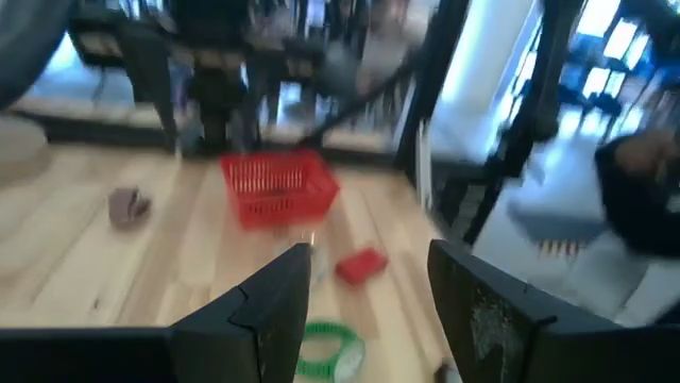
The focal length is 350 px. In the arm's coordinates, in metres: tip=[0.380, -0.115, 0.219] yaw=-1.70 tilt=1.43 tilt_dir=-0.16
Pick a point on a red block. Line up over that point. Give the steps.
Red block: pixel (361, 264)
Spot straight below the gripper: below the image
Offset right in the image ≈ 0.052 m
Offset up in the image ≈ 0.245 m
Image right, in the arm's axes = (cos(yaw), sin(yaw)) = (cos(-1.70), sin(-1.70)) = (-0.129, -0.992)
Image up, in the arm's axes = (-sin(yaw), cos(yaw)) = (0.992, -0.129)
Move = offset right × image right + offset up × image up = 0.052 × (-0.129, -0.992) + 0.245 × (0.992, -0.129) = (0.236, -0.083) m
Goal = tip + move = (0.380, -0.115) + (0.236, -0.083) = (0.616, -0.198) m
Distance to move = √(0.236² + (-0.083)²) = 0.250 m
Lined up to begin with (within 0.02 m)? 0.250 ≥ 0.02, so no
